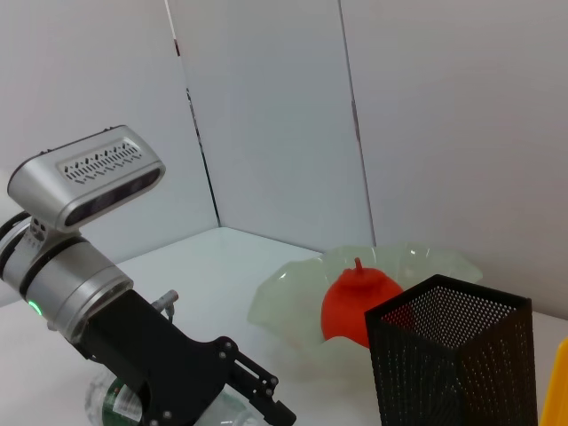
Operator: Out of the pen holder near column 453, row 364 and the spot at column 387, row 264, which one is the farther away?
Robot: The spot at column 387, row 264
